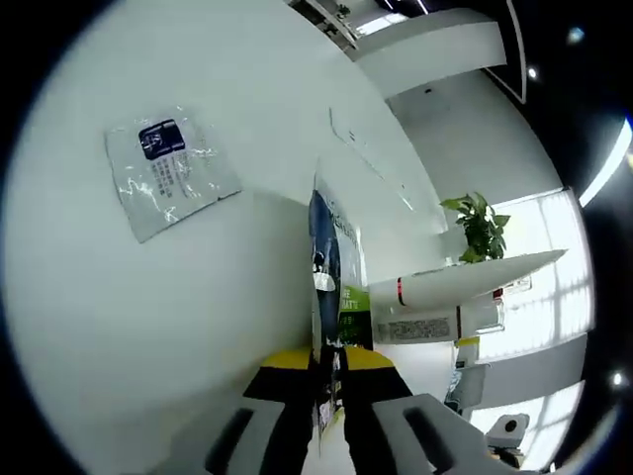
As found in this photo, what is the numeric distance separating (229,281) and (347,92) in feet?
1.36

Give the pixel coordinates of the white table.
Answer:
[119, 318]

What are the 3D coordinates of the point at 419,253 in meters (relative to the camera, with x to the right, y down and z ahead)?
(0.204, 0.007, 0.422)

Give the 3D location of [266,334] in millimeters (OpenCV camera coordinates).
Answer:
(-33, 47, 106)

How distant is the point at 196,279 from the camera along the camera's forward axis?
8.3cm

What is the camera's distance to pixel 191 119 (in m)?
0.09

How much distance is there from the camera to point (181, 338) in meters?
0.07

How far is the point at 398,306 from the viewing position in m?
0.17

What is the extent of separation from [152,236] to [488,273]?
8.07 inches

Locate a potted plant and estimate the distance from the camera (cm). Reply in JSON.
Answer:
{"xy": [482, 226], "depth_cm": 72.3}

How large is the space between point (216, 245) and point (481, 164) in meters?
2.75

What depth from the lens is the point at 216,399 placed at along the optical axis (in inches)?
2.82

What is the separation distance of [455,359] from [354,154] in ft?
3.27

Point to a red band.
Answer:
(400, 291)

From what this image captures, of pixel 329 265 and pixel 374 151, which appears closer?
pixel 329 265

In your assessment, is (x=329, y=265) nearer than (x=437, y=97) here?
Yes

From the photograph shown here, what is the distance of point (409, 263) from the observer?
1.124 ft

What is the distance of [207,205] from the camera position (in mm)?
94

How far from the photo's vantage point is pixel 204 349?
77 mm

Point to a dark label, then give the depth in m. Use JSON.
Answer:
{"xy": [162, 140], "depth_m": 0.073}

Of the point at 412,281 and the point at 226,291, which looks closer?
the point at 226,291
